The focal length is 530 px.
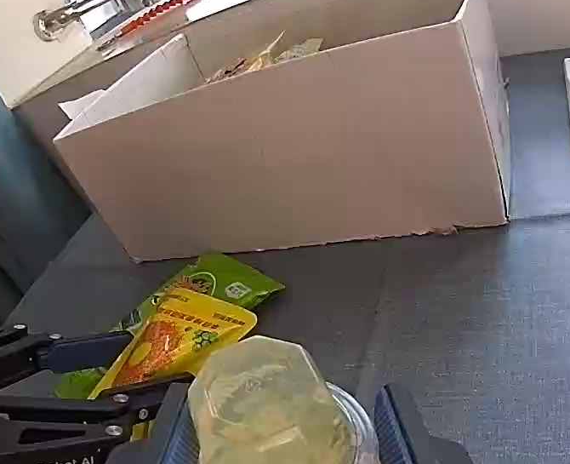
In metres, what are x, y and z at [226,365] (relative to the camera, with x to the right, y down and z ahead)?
(-0.013, 0.030, 0.116)

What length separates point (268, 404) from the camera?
108 mm

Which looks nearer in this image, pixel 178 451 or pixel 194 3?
pixel 178 451

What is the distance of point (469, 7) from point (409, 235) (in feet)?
0.446

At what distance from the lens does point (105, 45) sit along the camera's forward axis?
31.43 inches

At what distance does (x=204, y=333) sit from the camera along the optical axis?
0.846ft

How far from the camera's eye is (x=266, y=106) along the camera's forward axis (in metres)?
0.275

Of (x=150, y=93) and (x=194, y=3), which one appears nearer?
(x=150, y=93)

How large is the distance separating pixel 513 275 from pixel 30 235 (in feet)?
2.382

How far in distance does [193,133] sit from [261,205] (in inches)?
2.42

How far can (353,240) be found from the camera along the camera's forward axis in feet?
1.055

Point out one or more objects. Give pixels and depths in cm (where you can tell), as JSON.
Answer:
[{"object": "clear jelly cup", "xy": [276, 434]}, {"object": "white cardboard box", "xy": [319, 153], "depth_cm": 28.5}]

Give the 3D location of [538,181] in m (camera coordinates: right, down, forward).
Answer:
(0.155, -0.033, 0.295)

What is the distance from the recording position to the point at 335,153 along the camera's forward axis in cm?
28.2

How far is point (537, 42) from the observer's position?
17.42 inches

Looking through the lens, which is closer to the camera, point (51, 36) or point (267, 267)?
point (267, 267)

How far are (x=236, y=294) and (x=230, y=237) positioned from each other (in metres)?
0.063

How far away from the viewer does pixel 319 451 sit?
0.343 feet
